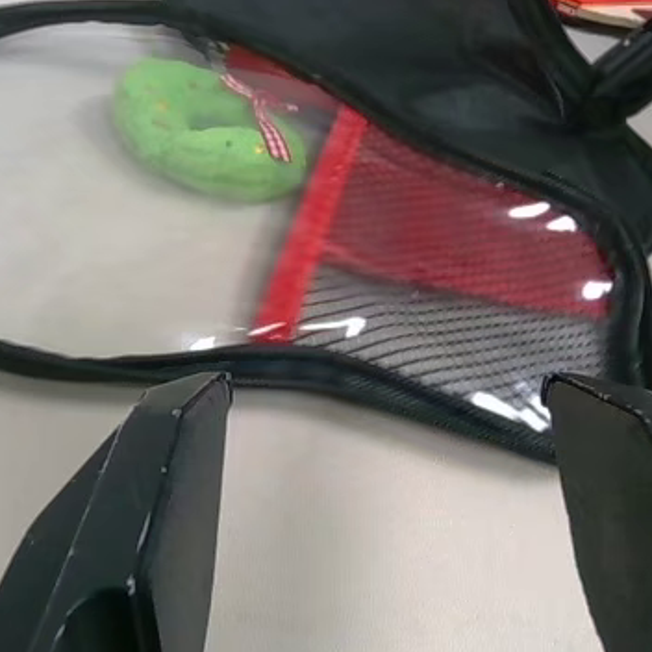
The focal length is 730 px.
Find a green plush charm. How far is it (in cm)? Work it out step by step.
Pixel: (195, 123)
Edge pixels: (116, 98), (306, 167)
Size in the image = √((306 - 116)² + (167 - 98)²) = 202 px
Physical size ≈ 6.9 cm
Distance from the camera = focal length × physical size / size in the image = 730 × 6.9 / 202 = 24.9 cm
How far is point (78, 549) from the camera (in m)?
0.06
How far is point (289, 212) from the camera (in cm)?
24.9
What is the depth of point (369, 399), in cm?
20.0
